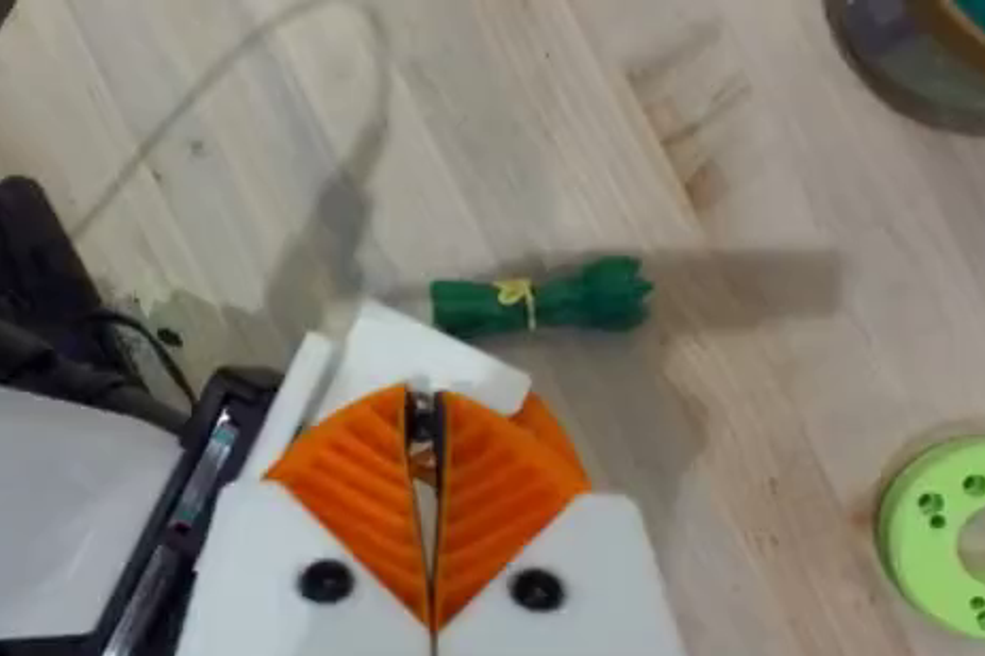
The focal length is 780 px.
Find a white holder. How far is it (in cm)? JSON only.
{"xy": [405, 352], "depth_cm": 22.1}
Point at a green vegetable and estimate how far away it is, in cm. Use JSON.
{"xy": [543, 301], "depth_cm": 35.2}
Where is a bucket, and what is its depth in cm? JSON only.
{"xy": [979, 45], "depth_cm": 24.6}
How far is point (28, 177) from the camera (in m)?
0.413
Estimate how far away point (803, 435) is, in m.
0.361
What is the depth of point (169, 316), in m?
0.411
